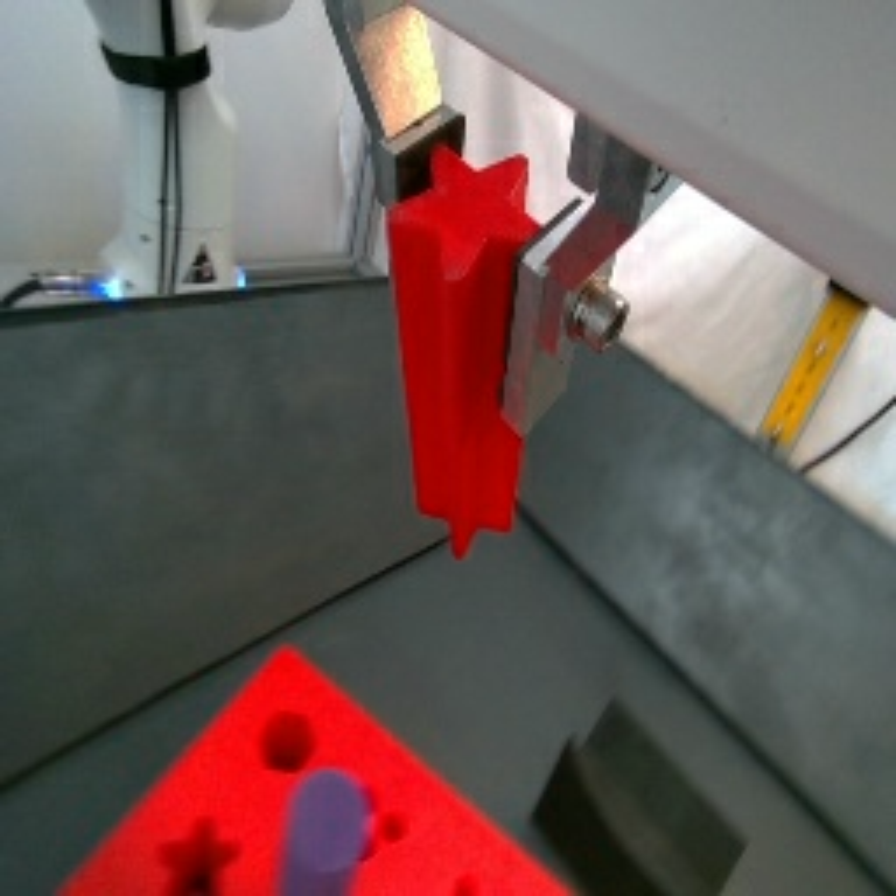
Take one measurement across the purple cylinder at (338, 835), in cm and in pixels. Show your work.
Actual span: about 3.0 cm
Edges: (290, 830), (366, 839)
Span in the image = sqrt((366 - 290)^2 + (839 - 830)^2) = 77 px
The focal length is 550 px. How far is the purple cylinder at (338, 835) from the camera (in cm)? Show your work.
Depth = focal length * actual span / span in the image = 550 * 3.0 / 77 = 21.4 cm
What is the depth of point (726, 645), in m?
0.54
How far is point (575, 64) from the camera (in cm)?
7.6
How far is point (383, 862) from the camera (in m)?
0.31
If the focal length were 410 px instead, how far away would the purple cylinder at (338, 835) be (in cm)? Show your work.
Depth = focal length * actual span / span in the image = 410 * 3.0 / 77 = 16.0 cm
